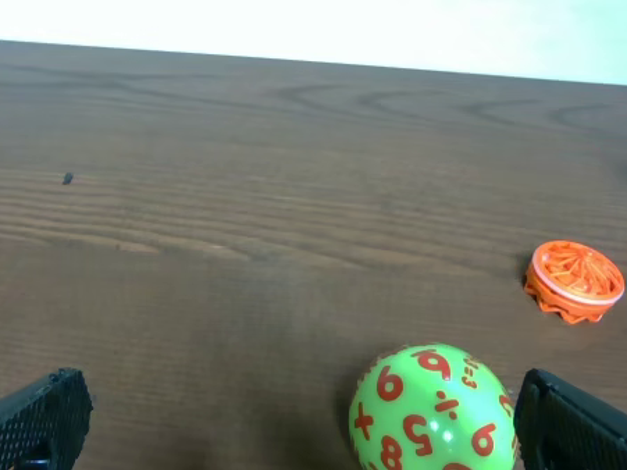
Question: How do pixel (210,246) and pixel (25,320) compare, which is closer to the camera?
[1] pixel (25,320)
[2] pixel (210,246)
Answer: 1

Question: If I'm looking through this camera, how far away is pixel (302,143)?
[1] 410 mm
[2] 627 mm
Answer: 1

Question: Determine whether pixel (416,294) or pixel (369,9) is closer to the camera.
[1] pixel (416,294)
[2] pixel (369,9)
Answer: 1

Question: Give me the range from the camera to pixel (305,270).
[1] 292 mm
[2] 1796 mm
[3] 536 mm
[4] 981 mm
Answer: 1

Question: I need to know if pixel (29,250) is closer than 200 mm to the camera.
[1] No
[2] Yes
Answer: 1

Question: How far are pixel (210,246) and pixel (305,270) from each other?
[1] 66 mm
[2] 34 mm
[3] 17 mm
Answer: 1

